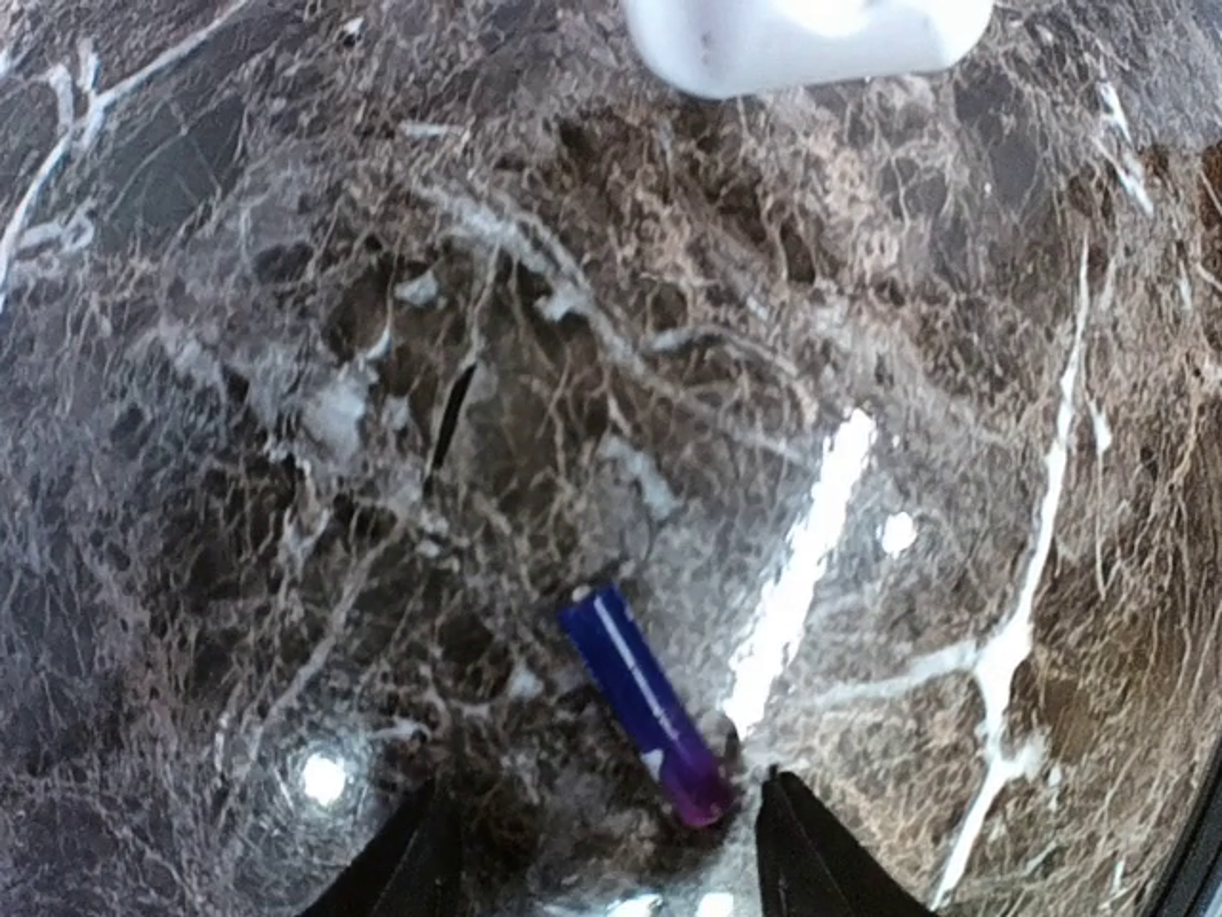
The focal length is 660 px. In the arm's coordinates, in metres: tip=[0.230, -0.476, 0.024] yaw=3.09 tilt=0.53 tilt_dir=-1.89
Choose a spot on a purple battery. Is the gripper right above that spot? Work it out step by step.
Purple battery: pixel (600, 625)
Spot straight below the gripper: (603, 791)
Gap right in the image: about 0.000 m
Gap up in the image: about 0.029 m
Image right, in the arm's axes = (cos(yaw), sin(yaw)) = (cos(3.09), sin(3.09)) = (-0.999, 0.052)
Image up, in the arm's axes = (-sin(yaw), cos(yaw)) = (-0.052, -0.999)
Move = gap right * image right + gap up * image up = 0.000 * (-0.999, 0.052) + 0.029 * (-0.052, -0.999) = (-0.002, -0.029) m
Target = tip + move = (0.230, -0.476) + (-0.002, -0.029) = (0.228, -0.505) m
Distance to move = sqrt((-0.002)^2 + (-0.029)^2) = 0.029 m
Lined up (within 0.02 m)? 0.029 >= 0.02, so no
